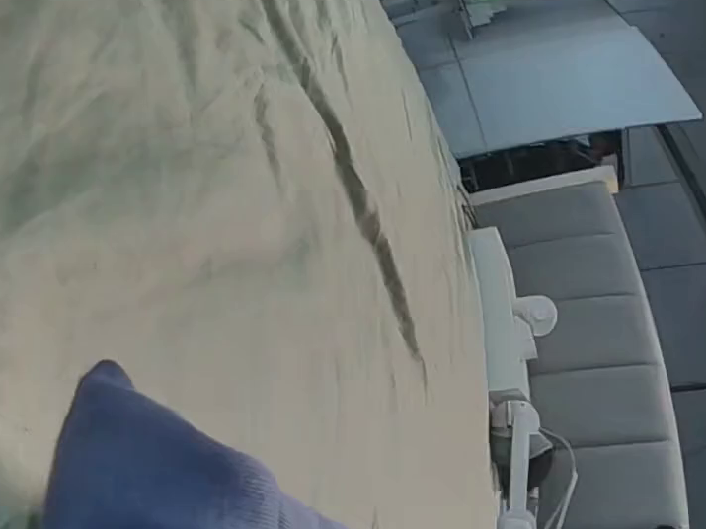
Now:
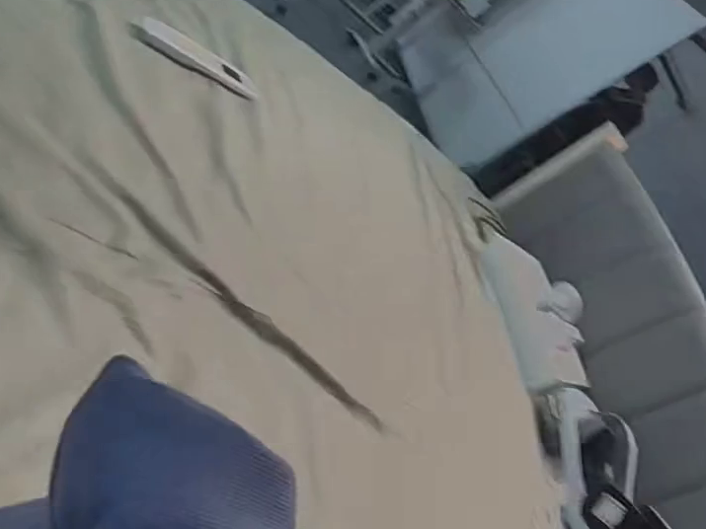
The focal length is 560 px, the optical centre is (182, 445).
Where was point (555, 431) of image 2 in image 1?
[506, 442]
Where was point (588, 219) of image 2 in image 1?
[562, 247]
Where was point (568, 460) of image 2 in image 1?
[516, 474]
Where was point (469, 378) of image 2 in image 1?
[461, 363]
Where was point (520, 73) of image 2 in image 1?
[498, 94]
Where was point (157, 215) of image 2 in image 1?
[282, 33]
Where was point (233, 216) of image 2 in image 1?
[335, 85]
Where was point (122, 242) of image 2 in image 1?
[253, 36]
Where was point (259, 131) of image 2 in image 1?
[345, 20]
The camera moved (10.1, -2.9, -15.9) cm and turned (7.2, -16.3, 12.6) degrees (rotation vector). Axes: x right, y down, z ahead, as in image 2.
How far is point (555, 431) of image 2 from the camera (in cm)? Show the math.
Same point in image 1: (506, 442)
Lens distortion: too large to triangulate
Estimated depth ≈ 78.6 cm
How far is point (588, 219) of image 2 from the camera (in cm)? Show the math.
Same point in image 1: (562, 247)
Lens distortion: too large to triangulate
Estimated depth ≈ 94.8 cm
